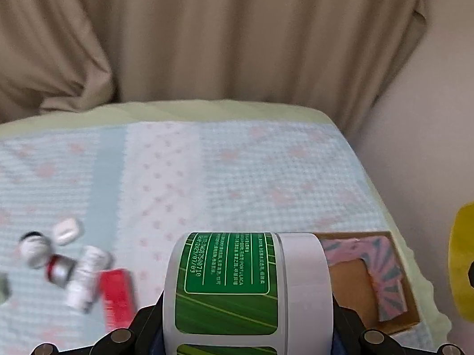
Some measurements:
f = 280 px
Say the depth of the green label at (227, 292). [m] Roughly is fine. Answer: 0.09
I need the width of the green label at (227, 292). [m] Roughly is fine. Answer: 0.03
